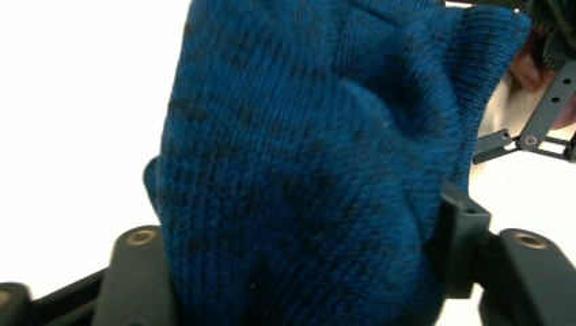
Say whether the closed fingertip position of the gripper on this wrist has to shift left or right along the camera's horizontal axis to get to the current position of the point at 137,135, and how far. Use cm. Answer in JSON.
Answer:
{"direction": "left", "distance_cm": 9.9}

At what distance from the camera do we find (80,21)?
0.614 feet

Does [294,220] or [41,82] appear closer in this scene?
[294,220]

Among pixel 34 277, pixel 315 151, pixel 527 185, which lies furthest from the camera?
pixel 527 185

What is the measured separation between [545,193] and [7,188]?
13.33 inches

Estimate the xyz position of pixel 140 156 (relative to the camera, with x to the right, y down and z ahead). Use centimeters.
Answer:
(-8.6, -0.4, 17.1)

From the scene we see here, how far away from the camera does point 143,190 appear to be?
16.6 centimetres

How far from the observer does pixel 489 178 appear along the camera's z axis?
206mm

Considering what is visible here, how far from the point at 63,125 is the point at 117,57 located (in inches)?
2.07

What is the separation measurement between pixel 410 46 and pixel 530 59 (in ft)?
0.43

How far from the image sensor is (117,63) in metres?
0.18

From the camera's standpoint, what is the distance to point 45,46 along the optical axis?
0.588ft

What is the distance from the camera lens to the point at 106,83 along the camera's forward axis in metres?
0.18

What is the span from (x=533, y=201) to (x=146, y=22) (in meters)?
0.29

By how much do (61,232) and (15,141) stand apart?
0.06 metres

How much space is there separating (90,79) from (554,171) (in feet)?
1.06

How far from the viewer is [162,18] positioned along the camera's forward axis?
7.75 inches

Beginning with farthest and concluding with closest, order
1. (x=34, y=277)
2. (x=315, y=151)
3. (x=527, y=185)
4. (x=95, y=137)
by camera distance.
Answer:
(x=527, y=185), (x=95, y=137), (x=34, y=277), (x=315, y=151)

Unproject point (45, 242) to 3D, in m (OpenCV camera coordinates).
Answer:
(-0.126, 0.041, 0.152)

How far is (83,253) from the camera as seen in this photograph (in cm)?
15.4

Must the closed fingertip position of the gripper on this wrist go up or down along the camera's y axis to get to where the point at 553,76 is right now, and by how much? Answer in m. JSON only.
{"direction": "up", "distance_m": 0.054}

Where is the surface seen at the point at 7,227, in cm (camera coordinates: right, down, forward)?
(-14.5, 3.3, 15.1)

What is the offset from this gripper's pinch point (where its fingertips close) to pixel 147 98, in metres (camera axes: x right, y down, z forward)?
(-0.096, -0.047, 0.067)

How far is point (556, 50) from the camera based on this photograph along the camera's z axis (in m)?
0.15

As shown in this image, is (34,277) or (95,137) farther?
(95,137)

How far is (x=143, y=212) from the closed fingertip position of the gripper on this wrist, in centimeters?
10.5

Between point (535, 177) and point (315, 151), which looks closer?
point (315, 151)
